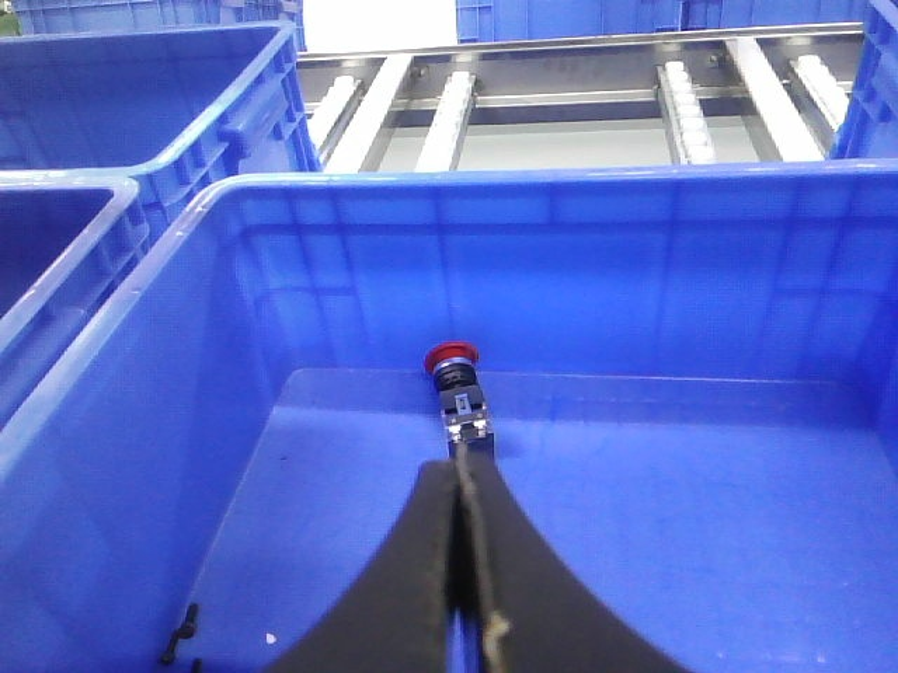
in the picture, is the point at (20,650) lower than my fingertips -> Yes.
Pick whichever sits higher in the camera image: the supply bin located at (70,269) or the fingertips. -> The supply bin located at (70,269).
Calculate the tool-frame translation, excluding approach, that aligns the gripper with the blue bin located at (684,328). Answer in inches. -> Right: 6.0 in; down: 3.7 in.
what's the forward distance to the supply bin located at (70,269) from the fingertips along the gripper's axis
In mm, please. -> 261 mm.
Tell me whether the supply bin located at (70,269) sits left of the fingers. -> Yes.
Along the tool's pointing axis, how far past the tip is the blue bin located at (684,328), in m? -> 0.329 m.
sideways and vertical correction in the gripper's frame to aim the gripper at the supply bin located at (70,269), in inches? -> Left: 8.1 in; down: 1.4 in.
